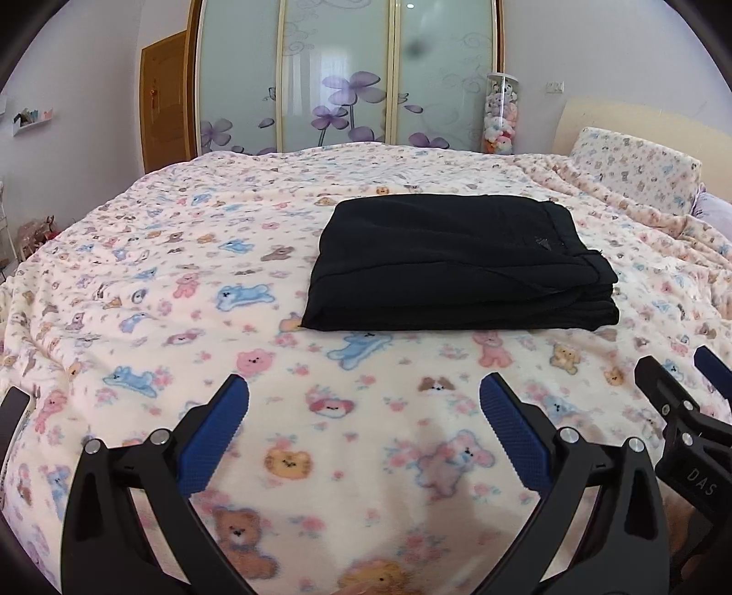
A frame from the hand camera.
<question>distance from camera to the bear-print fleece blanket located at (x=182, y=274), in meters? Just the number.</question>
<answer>0.256</answer>
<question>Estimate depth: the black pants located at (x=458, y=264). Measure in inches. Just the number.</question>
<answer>8.2</answer>
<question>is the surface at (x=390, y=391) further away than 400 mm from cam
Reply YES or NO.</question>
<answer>NO</answer>
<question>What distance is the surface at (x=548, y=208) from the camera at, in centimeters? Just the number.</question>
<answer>30.3</answer>
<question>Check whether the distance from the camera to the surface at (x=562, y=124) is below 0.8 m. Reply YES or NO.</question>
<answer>NO</answer>
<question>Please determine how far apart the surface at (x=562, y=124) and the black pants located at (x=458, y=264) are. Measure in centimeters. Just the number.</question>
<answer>160.1</answer>
